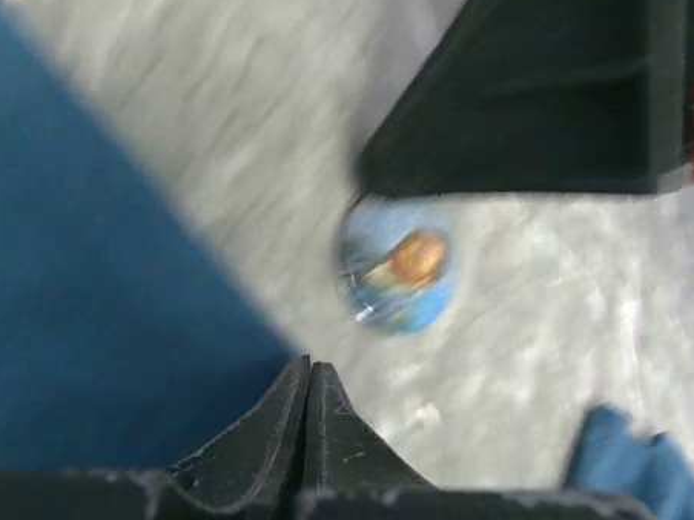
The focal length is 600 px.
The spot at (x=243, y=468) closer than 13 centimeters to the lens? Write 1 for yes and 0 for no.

1

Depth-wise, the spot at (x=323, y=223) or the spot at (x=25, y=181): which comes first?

spot at (x=25, y=181)

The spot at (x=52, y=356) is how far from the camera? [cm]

11.4

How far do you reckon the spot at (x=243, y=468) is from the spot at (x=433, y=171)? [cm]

9.9

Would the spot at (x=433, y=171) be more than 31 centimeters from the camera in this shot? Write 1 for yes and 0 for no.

0

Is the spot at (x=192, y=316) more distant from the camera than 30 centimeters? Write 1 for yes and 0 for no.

0

